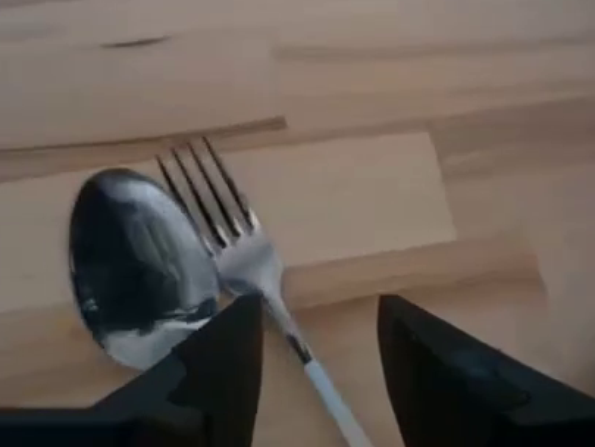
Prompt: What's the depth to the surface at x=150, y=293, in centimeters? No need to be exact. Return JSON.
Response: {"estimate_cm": 13}

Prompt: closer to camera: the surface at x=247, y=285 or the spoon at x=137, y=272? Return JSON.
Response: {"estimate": "spoon at x=137, y=272"}

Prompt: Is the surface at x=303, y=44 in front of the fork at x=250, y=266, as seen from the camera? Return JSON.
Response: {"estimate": false}

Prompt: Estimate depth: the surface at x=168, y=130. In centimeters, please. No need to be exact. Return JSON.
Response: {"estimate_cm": 16}

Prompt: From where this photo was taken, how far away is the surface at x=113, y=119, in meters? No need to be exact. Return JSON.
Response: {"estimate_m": 0.16}

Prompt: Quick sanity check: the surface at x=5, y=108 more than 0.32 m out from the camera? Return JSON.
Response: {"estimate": false}

